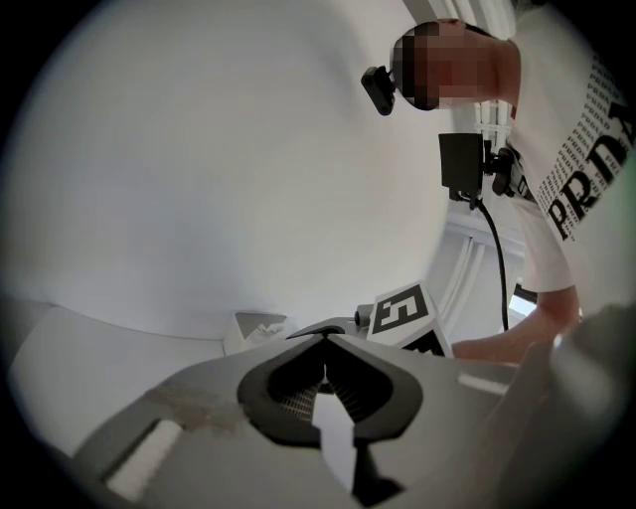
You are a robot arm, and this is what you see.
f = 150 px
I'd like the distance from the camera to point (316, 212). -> approx. 31.4 cm
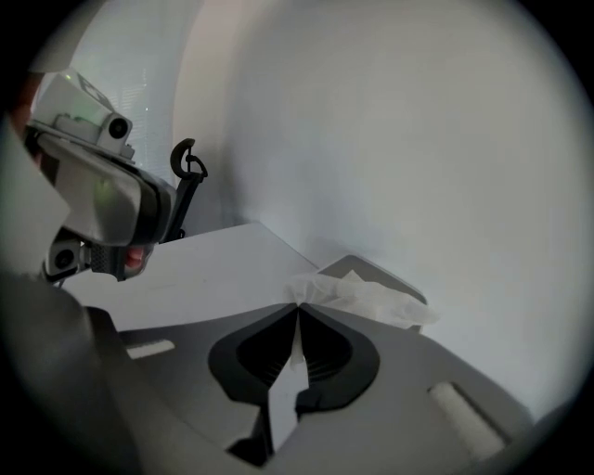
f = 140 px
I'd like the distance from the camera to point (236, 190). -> approx. 57.7 cm
